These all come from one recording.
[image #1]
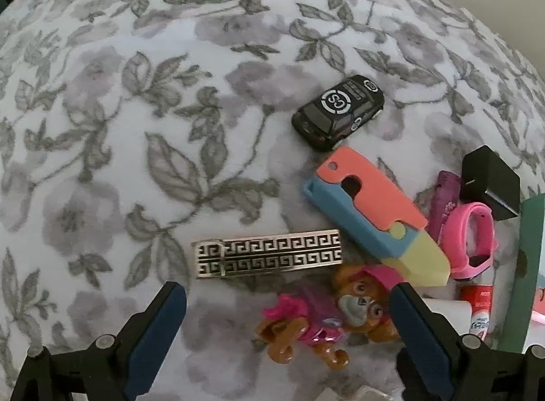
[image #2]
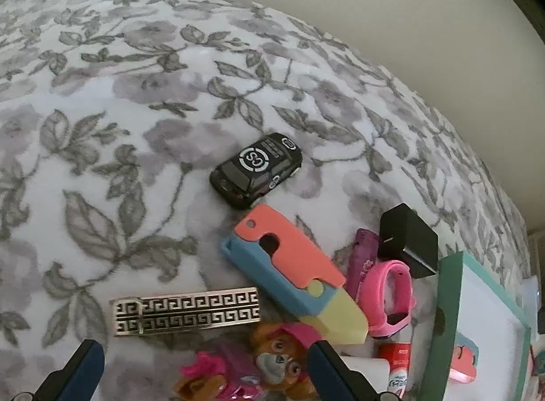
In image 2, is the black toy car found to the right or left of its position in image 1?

left

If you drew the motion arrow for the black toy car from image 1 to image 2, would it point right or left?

left

